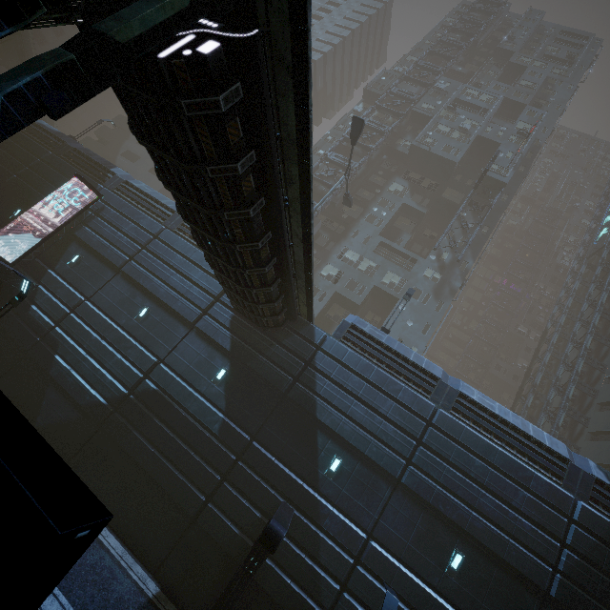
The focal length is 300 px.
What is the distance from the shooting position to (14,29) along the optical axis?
126 inches

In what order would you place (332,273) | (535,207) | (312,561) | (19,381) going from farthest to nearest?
(535,207), (332,273), (19,381), (312,561)

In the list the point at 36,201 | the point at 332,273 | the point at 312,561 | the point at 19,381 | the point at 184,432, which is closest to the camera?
the point at 312,561

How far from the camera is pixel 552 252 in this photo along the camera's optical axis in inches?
2477

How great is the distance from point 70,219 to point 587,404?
1784 inches

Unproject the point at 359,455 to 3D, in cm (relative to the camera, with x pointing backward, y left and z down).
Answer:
(-1322, -238, 651)

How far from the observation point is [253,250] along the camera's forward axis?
9367mm

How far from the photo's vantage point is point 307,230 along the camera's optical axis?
30.8 ft

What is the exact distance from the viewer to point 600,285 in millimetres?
36469

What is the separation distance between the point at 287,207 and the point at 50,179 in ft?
69.4

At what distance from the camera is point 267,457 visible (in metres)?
13.1

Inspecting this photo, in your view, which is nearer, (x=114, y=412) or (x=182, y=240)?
(x=114, y=412)

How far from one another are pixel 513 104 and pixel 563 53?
19134 millimetres

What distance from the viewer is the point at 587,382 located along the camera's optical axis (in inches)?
1218

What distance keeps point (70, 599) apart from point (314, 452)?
8688 mm

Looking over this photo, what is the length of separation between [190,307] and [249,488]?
915cm

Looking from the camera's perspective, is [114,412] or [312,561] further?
[114,412]

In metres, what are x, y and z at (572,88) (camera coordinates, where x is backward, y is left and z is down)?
(-46.09, -40.40, -32.77)

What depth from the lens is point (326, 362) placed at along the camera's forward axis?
1478cm

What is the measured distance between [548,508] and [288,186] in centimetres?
1556

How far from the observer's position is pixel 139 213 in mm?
19219

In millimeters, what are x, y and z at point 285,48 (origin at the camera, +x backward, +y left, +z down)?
(-5309, 340, -4471)
